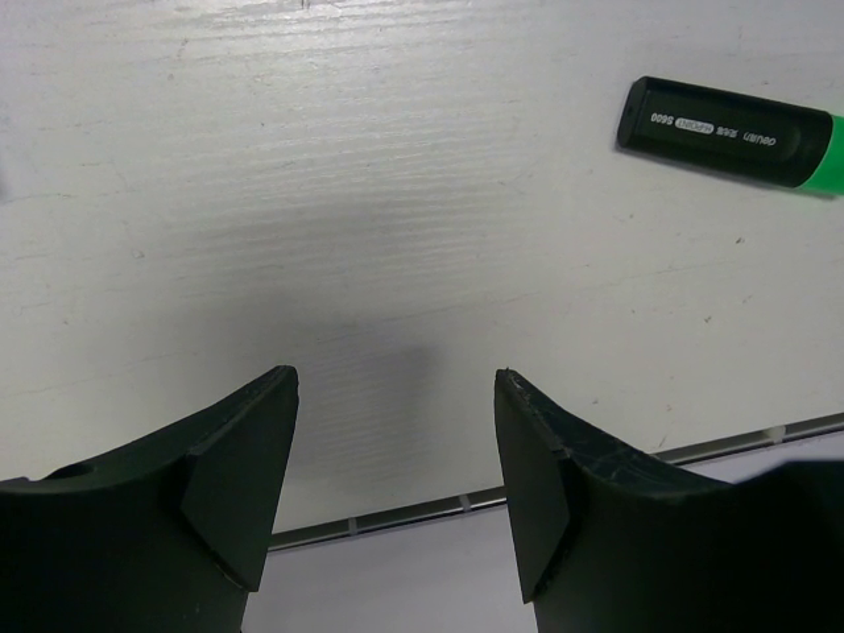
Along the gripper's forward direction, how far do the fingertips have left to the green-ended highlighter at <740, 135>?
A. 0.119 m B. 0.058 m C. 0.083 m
C

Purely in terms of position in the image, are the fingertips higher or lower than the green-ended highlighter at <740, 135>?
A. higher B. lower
B

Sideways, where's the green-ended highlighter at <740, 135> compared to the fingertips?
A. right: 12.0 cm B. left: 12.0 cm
A

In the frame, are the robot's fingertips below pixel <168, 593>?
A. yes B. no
B

